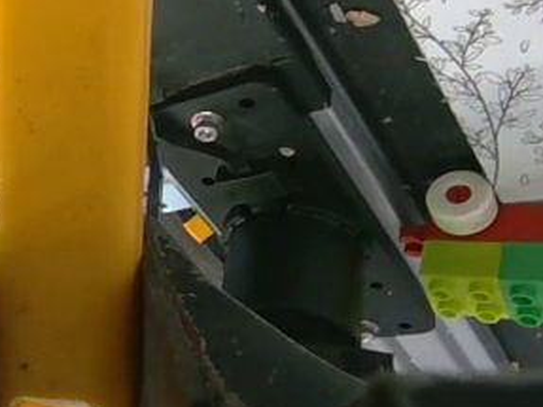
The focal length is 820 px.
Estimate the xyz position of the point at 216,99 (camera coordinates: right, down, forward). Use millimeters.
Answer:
(-23, -44, 346)

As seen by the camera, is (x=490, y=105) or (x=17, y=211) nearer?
(x=17, y=211)

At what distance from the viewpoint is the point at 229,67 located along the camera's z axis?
0.338 m

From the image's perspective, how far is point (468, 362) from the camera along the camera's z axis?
513mm

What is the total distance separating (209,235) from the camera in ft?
1.418

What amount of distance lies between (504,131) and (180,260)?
10.55 inches

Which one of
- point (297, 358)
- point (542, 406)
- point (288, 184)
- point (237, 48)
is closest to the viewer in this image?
point (542, 406)

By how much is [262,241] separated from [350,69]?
0.083 metres

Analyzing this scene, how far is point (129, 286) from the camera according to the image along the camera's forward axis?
111mm

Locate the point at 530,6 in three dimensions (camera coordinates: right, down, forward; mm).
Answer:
(87, -69, 308)

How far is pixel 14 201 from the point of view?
0.102 meters

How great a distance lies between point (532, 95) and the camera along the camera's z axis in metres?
0.341

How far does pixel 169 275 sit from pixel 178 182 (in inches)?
11.40

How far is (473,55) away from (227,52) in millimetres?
91

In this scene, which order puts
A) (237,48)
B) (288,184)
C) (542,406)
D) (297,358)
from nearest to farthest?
(542,406)
(297,358)
(237,48)
(288,184)

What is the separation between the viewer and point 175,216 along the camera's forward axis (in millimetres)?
425

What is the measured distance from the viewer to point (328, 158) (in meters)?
0.373

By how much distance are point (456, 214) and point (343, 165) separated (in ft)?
0.168

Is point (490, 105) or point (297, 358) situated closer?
point (297, 358)

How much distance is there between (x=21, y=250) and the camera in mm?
104

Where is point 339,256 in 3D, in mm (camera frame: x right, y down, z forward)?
(27, 22, 376)

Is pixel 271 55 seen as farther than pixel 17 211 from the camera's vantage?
Yes

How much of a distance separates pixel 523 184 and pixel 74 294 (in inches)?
12.03
